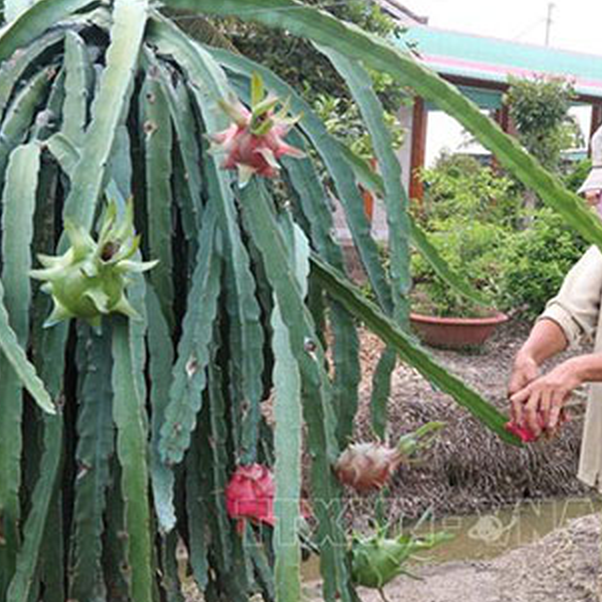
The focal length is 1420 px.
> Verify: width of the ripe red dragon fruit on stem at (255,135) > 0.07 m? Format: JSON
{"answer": true}
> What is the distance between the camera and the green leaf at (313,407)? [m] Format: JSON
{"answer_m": 2.36}
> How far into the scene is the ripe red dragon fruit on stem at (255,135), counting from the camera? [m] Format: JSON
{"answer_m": 2.26}
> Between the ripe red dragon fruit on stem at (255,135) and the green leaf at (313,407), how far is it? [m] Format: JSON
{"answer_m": 0.46}
